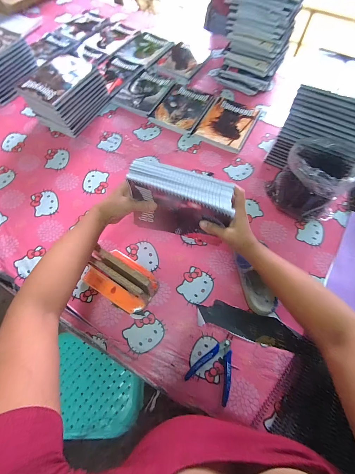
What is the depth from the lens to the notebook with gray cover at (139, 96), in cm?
81.5
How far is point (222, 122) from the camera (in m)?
0.743
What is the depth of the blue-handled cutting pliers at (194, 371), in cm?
46.7
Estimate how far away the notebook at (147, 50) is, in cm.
92.2
